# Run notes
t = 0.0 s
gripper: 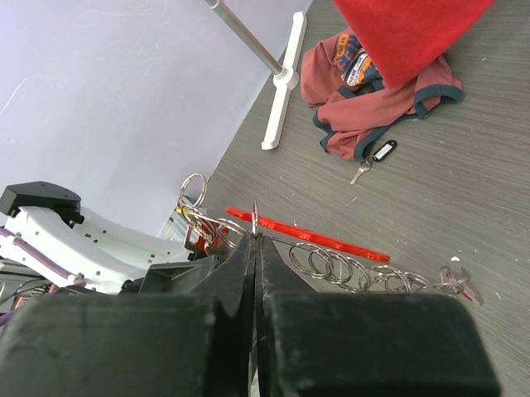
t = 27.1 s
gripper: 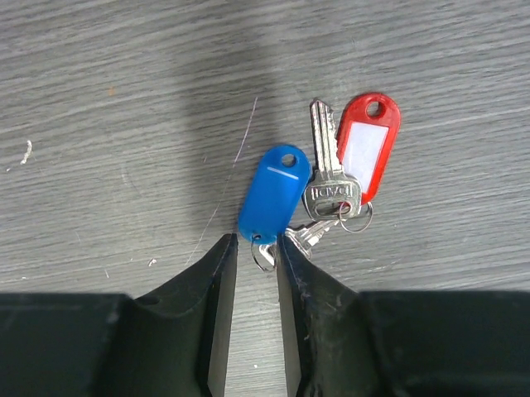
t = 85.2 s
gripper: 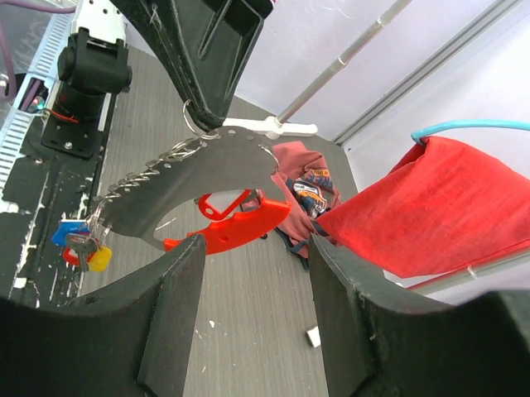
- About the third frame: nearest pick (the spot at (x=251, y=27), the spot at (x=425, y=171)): spot at (x=251, y=27)
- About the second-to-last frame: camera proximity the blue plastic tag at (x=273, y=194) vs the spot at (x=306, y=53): spot at (x=306, y=53)
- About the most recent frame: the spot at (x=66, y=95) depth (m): 0.49
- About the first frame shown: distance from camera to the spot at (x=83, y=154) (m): 0.72
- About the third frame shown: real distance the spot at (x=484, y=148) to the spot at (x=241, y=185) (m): 0.78
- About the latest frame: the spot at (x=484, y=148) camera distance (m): 0.75
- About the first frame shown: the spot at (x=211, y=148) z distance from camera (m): 0.90
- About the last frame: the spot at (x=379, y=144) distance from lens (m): 0.99
